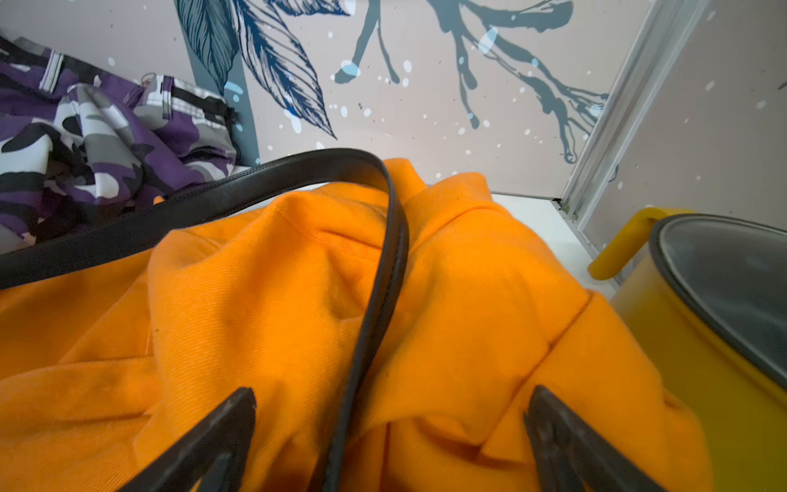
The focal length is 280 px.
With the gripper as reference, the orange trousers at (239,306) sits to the left.
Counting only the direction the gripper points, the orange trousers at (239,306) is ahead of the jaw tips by 1.6 in.
